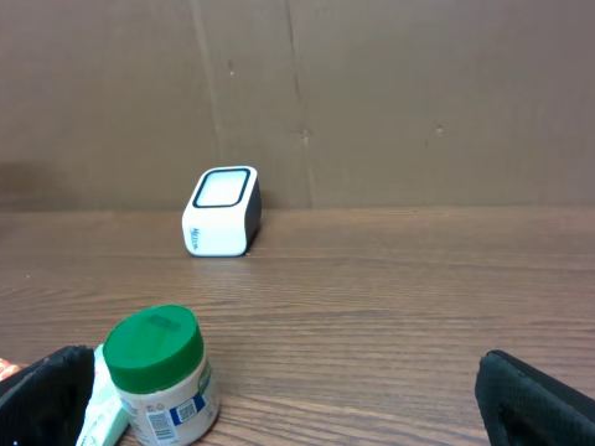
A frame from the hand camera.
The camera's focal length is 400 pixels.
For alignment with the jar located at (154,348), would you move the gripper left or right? Left, as far as I can tell.
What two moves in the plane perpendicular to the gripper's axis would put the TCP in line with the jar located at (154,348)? Move 3.5 in left and 4.6 in down.
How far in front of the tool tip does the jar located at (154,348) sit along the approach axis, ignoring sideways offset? Still 5.3 in.
